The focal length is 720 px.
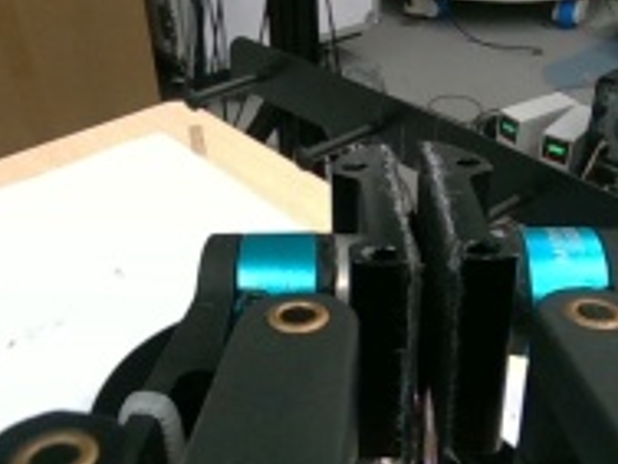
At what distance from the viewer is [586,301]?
74 mm

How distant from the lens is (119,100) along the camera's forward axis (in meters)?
2.040

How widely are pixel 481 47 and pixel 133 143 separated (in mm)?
2200

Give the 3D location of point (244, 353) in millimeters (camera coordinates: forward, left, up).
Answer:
(68, 6, -12)

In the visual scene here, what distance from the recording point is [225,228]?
21.46 inches

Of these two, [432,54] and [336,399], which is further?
[432,54]

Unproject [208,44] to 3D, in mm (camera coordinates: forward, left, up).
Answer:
(1307, 179, 337)

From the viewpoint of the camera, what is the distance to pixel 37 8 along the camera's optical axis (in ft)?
5.949

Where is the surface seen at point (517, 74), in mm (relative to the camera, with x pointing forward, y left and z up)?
(2401, -711, 536)

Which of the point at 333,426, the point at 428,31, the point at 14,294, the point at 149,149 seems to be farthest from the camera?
the point at 428,31

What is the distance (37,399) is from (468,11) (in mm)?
2864

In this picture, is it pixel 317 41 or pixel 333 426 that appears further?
pixel 317 41

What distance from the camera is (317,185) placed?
60.9 cm

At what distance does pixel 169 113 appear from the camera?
2.459 ft

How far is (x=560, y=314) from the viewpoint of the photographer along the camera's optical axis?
0.238ft

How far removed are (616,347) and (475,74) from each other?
2467 mm

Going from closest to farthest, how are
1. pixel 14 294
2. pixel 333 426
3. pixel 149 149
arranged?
pixel 333 426 < pixel 14 294 < pixel 149 149

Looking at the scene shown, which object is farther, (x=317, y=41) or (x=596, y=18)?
(x=596, y=18)

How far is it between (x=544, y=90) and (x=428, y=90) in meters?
0.376

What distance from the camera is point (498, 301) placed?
0.084 m

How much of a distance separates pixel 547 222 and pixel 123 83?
1.939 metres

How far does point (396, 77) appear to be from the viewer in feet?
7.915

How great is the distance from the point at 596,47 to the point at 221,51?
70.78 inches
